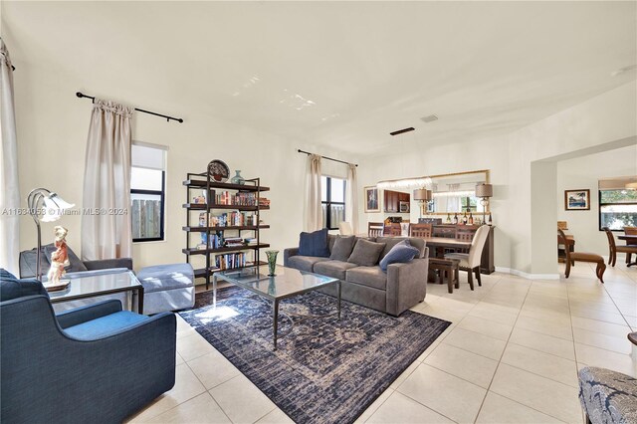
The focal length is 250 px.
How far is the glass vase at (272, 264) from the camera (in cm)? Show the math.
Edges: (272, 249), (268, 276)
Actual size ≈ 32.4 cm
Size in pixels = √((272 − 268)² + (276 − 249)²) = 27 px
Distance = focal length × actual size ÷ size in pixels = 250 × 32.4 ÷ 27 = 300.0 cm
